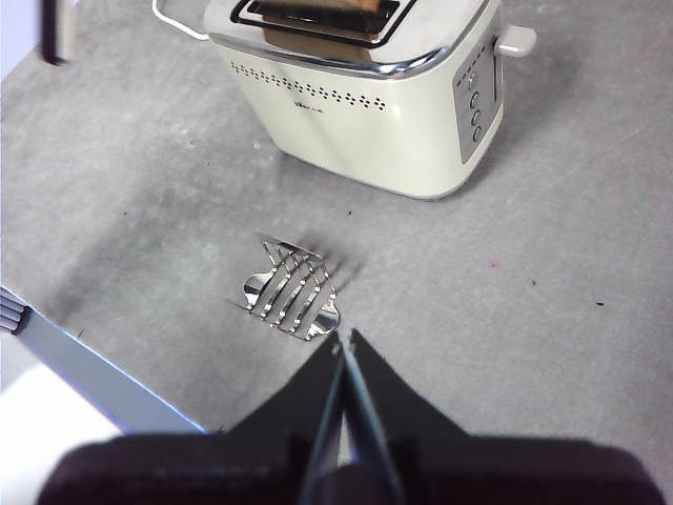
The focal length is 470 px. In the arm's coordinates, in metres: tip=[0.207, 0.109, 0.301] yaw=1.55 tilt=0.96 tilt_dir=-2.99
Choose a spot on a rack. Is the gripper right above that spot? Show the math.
Rack: pixel (292, 289)
Where the gripper would land: (431, 490)
Error right in the image ~ -0.122 m
Error up in the image ~ 0.182 m
Image right, in the arm's axes = (cos(yaw), sin(yaw)) = (cos(1.55), sin(1.55)) = (0.021, 1.000)
Image up, in the arm's axes = (-sin(yaw), cos(yaw)) = (-1.000, 0.021)
Move = error right * image right + error up * image up = -0.122 * (0.021, 1.000) + 0.182 * (-1.000, 0.021) = (-0.185, -0.118) m
Target = tip + move = (0.207, 0.109) + (-0.185, -0.118) = (0.022, -0.009) m
Distance to move = sqrt((-0.185)**2 + (-0.118)**2) = 0.219 m
Lined up (within 0.02 m)? 0.219 >= 0.02, so no
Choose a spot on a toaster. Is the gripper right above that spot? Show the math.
Toaster: pixel (379, 105)
Where the gripper would land: (431, 490)
Error right in the image ~ -0.006 m
Error up in the image ~ 0.250 m
Image right, in the arm's axes = (cos(yaw), sin(yaw)) = (cos(1.55), sin(1.55)) = (0.021, 1.000)
Image up, in the arm's axes = (-sin(yaw), cos(yaw)) = (-1.000, 0.021)
Move = error right * image right + error up * image up = -0.006 * (0.021, 1.000) + 0.250 * (-1.000, 0.021) = (-0.250, -0.001) m
Target = tip + move = (0.207, 0.109) + (-0.250, -0.001) = (-0.043, 0.108) m
Distance to move = sqrt((-0.250)**2 + (-0.001)**2) = 0.250 m
Lined up (within 0.02 m)? 0.250 >= 0.02, so no
